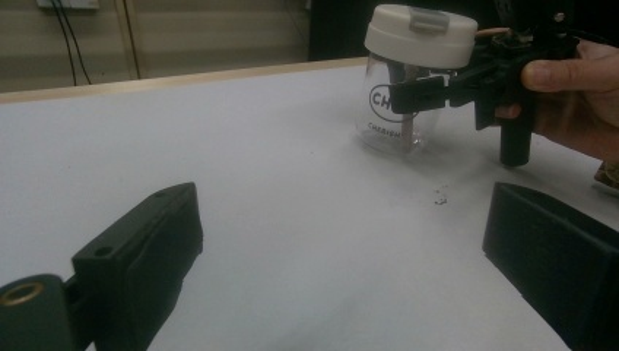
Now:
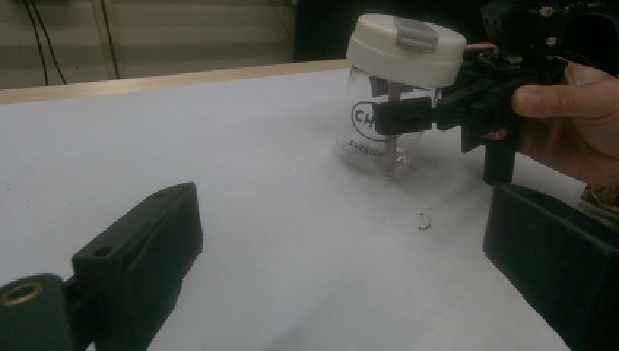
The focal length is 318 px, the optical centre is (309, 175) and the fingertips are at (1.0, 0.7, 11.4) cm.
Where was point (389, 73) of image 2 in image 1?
[404, 56]
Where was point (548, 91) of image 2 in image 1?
[558, 65]
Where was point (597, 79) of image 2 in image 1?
[610, 54]
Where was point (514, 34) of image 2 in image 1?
[523, 12]
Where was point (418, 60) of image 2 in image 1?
[430, 42]
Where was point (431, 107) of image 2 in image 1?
[443, 85]
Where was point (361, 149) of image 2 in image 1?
[378, 130]
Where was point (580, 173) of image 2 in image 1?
[594, 149]
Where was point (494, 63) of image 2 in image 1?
[506, 43]
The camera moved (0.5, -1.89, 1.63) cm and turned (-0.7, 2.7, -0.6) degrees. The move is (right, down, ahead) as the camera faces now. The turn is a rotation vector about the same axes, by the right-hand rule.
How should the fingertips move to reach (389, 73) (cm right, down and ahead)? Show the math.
Same point in image 1: (404, 56)
Lens distortion: small
Without the rotation = (404, 56) rotated by (0.7, -2.7, 0.6) degrees = (390, 54)
Shift in y = 54 - 73 = -19 px
Pixels from centre = 54 - 175 = -121 px
Depth = (focal length · move down - pixels from centre · move ahead) / shift = (318 · (-1.89) - (-121) · 1.63) / (-19) = (-601.02 - (-197.23)) / (-19) = -403.79 / (-19) = 21.3 cm
Right of the camera = (x - centre x) · depth / focal length = (389 - 309) · 21.3 / 318 = 5.4 cm
Down from the camera = (y - centre y) · depth / focal length = (73 - 175) · 21.3 / 318 = -6.8 cm
From the fingertips = (right, down, depth) - fingertips = (5.4, -6.8, 21.3) - (1.0, 0.7, 11.4) = (4.4, -7.5, 9.9) cm
Between the fingers? no
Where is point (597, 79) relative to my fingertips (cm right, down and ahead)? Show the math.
Same point in image 1: (610, 54)
Lens distortion: small
Without the rotation = (610, 54) rotated by (0.7, -2.7, 0.6) degrees = (585, 58)
Shift in y = 58 - 79 = -21 px
Pixels from centre = 58 - 175 = -117 px
Depth = (focal length · move down - pixels from centre · move ahead) / shift = (318 · (-1.89) - (-117) · 1.63) / (-21) = (-601.02 - (-190.71)) / (-21) = -410.31 / (-21) = 19.5 cm
Right of the camera = (x - centre x) · depth / focal length = (597 - 309) · 19.5 / 318 = 17.7 cm
Down from the camera = (y - centre y) · depth / focal length = (79 - 175) · 19.5 / 318 = -5.9 cm
From the fingertips = (right, down, depth) - fingertips = (17.7, -5.9, 19.5) - (1.0, 0.7, 11.4) = (16.7, -6.6, 8.1) cm
Between the fingers? no
